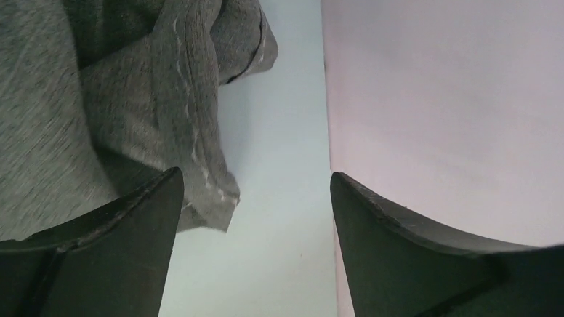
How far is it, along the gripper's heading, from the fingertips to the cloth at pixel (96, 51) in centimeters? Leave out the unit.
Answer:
6.4
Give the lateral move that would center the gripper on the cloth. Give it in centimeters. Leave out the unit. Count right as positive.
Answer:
-8.6
